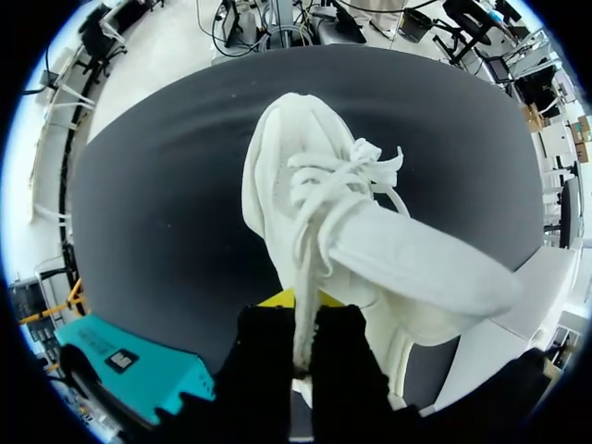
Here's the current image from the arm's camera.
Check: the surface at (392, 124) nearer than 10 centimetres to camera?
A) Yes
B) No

B) No

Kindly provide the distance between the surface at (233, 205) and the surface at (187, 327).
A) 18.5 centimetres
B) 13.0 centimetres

A) 18.5 centimetres

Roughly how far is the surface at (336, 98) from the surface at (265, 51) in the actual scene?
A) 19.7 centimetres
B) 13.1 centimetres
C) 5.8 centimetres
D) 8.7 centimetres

B) 13.1 centimetres

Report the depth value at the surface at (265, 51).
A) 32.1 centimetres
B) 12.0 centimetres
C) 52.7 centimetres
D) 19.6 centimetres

D) 19.6 centimetres

